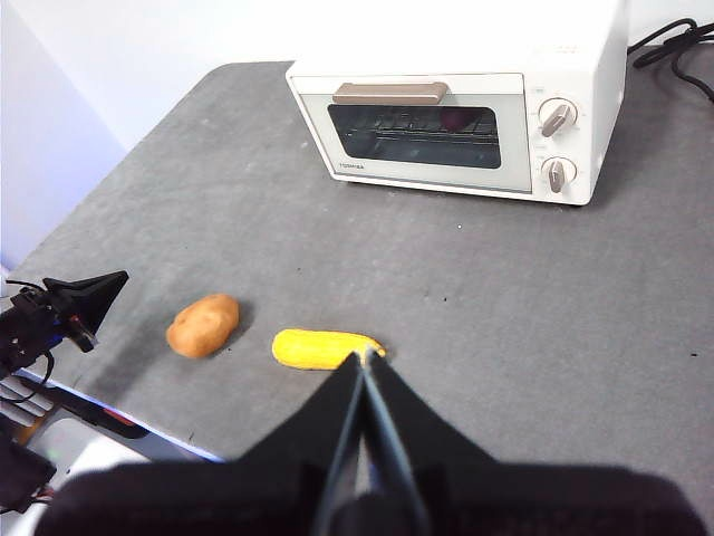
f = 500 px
Q1. distance from camera to the eggplant at x=454, y=117 (inches)? Just the number.
A1. 22.3

Q2. What is the distance between the eggplant at x=454, y=117 and the oven at x=580, y=67, measured point to point (inches)? Just the number.
A2. 5.7

Q3. Tell me the distance from the viewpoint to the oven at x=580, y=67. Report lengths in inches. Just the number.
A3. 18.1

Q4. Roughly how far is the point at x=362, y=266 from the point at x=119, y=164 in the actual scene (inches)? Just the number.
A4. 24.8

Q5. Which one's further back, the point at x=203, y=441 or the point at x=654, y=66?
A5. point at x=654, y=66

